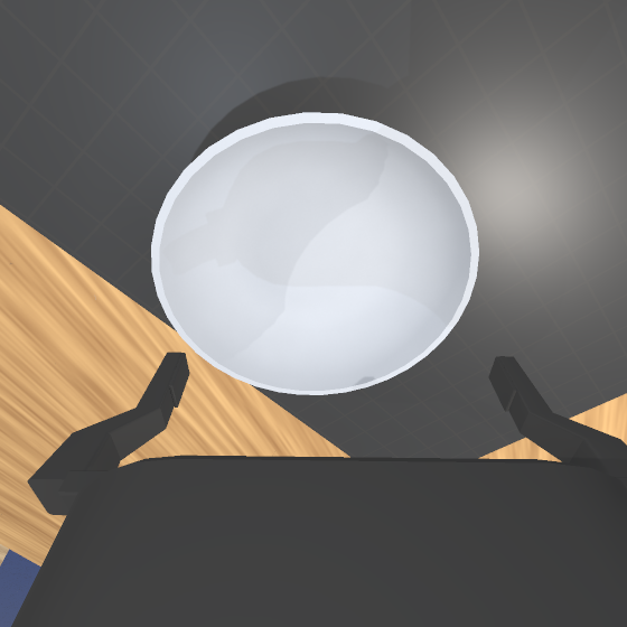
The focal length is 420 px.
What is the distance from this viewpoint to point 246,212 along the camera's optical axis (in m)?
0.172

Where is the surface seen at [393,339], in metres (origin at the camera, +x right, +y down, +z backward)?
(0.038, 0.013, -0.198)

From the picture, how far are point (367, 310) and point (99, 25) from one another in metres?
0.149

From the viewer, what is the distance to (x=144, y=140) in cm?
15.9

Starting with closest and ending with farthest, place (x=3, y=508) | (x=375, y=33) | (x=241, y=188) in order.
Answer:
(x=375, y=33) → (x=241, y=188) → (x=3, y=508)

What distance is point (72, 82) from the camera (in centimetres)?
14.7

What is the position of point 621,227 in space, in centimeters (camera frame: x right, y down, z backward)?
(13.7, -3.8, -18.5)

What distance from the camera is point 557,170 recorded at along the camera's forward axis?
16.9 centimetres

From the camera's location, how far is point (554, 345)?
22.6cm

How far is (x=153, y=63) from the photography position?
0.144 metres

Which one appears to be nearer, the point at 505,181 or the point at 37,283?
the point at 505,181

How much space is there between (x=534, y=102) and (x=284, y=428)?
214 mm

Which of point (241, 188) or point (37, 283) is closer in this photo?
point (241, 188)

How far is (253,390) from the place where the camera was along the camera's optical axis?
9.63 inches

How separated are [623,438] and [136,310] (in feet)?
1.042

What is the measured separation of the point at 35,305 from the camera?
0.205 meters

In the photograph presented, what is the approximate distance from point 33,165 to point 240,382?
14.2 centimetres
